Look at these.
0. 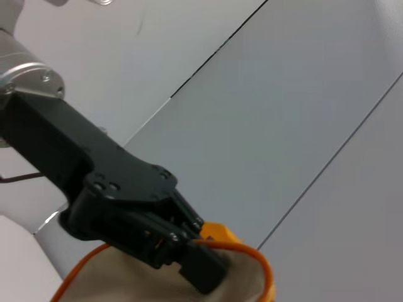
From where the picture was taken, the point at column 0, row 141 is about 0.24 meters away.
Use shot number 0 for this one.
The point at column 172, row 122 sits 0.85 meters from the camera.
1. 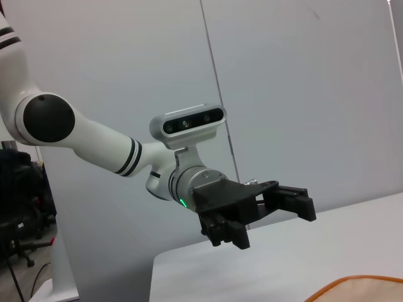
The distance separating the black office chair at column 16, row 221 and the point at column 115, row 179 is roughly 3.67 meters.
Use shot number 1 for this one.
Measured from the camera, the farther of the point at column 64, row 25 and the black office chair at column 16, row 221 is the black office chair at column 16, row 221.
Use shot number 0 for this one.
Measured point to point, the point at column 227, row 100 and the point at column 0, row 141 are 0.62 meters apart.
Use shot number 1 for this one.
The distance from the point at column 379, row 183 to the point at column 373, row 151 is 0.08 meters.
